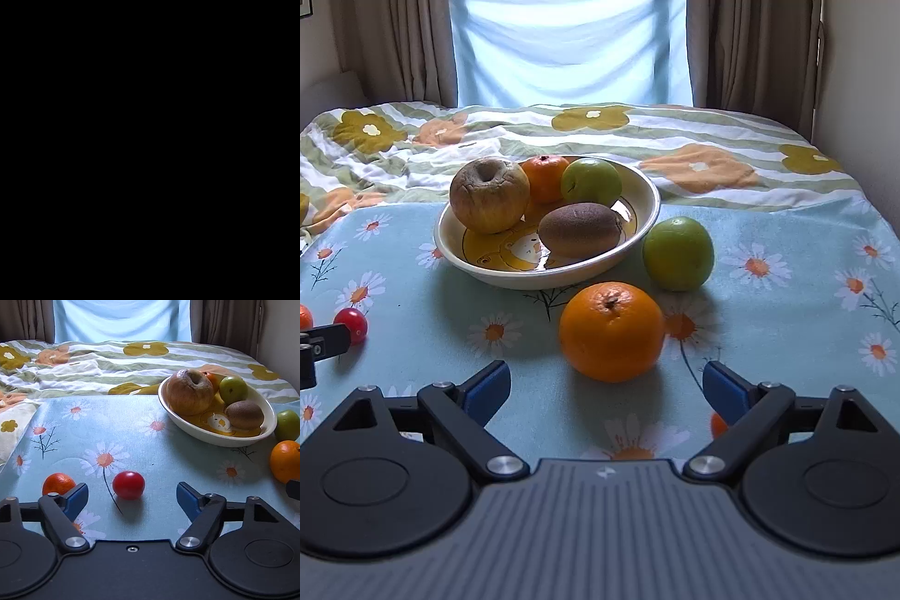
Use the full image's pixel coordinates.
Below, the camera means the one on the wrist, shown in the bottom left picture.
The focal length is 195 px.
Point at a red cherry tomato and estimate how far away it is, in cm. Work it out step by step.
Position in the image: (128, 485)
Opposite edges: (112, 485), (145, 485)
Span in pixels = 145 − 112 = 33 px
Physical span ≈ 3.4 cm
Distance from the camera = focal length × physical span ÷ span in pixels = 195 × 3.4 ÷ 33 = 20.1 cm
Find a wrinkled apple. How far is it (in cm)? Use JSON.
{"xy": [188, 392], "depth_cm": 24.9}
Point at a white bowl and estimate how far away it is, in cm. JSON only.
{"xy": [218, 436], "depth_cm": 21.5}
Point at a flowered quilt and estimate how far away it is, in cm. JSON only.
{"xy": [83, 365], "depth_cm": 92.1}
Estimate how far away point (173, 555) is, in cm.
5.6
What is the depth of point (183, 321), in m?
1.327
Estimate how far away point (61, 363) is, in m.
1.016
